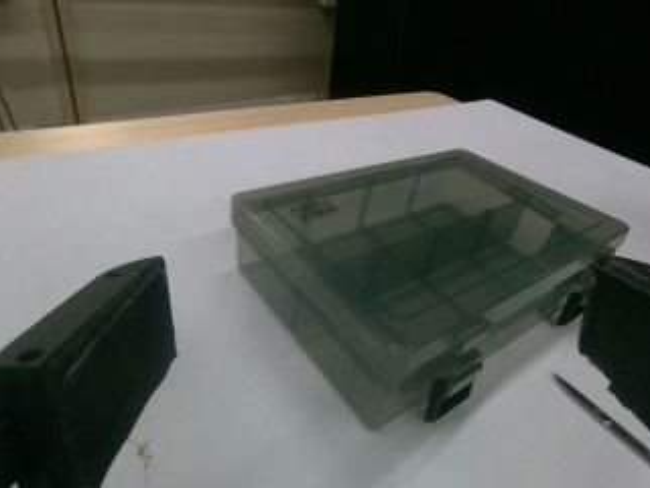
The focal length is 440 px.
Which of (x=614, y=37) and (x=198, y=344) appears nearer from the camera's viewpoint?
(x=198, y=344)

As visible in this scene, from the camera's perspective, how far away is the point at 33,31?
1.203 metres

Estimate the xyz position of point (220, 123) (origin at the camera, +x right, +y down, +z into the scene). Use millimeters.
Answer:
(-116, -134, 489)

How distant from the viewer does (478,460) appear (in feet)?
0.603

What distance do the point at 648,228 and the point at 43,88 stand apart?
1497mm

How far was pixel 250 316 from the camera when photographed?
232 millimetres

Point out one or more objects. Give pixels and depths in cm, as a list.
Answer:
- box (429, 257): 24.7 cm

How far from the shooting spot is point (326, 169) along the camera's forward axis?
15.08 inches

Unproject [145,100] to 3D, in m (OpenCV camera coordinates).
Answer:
(-0.615, -0.490, 1.512)

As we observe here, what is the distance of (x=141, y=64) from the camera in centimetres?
144.3

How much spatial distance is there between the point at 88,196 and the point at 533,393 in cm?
29.5

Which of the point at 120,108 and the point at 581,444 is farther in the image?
the point at 120,108

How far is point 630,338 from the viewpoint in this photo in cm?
7.9

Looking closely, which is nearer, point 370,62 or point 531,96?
point 531,96

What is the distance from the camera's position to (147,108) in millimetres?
1532

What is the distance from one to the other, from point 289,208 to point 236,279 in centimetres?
5.1

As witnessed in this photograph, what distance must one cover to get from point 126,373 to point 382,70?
1457mm

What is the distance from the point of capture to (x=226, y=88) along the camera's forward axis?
1667mm
